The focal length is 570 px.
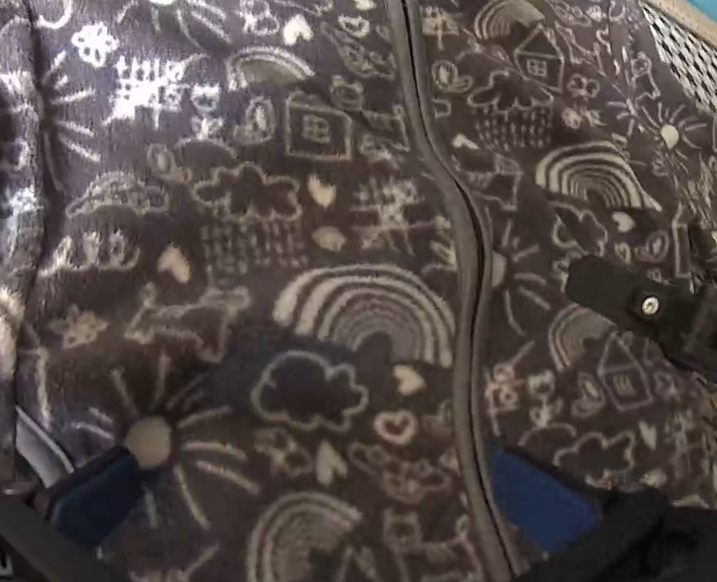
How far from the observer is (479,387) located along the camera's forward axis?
20.0 centimetres

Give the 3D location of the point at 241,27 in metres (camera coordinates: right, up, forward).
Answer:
(-0.044, 0.103, 0.202)

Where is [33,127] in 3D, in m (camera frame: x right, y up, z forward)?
(-0.103, 0.054, 0.156)

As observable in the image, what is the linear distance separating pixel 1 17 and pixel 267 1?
0.10 m

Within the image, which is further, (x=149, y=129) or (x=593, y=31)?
(x=593, y=31)

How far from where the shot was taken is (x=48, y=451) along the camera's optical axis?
0.12 m

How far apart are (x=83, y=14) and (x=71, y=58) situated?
16mm

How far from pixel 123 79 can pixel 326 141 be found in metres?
0.08

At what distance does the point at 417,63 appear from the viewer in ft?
0.78

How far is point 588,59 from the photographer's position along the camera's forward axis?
29.1 centimetres

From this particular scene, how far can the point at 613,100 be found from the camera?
0.953ft

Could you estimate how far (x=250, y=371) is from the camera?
15.8cm

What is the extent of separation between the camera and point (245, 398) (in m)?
0.16

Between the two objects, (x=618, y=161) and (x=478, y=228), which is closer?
(x=478, y=228)

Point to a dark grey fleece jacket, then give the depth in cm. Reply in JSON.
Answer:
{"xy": [281, 193], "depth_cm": 19.8}

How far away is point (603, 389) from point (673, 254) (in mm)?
93

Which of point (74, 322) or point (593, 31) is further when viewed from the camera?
point (593, 31)

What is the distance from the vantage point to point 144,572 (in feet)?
0.42
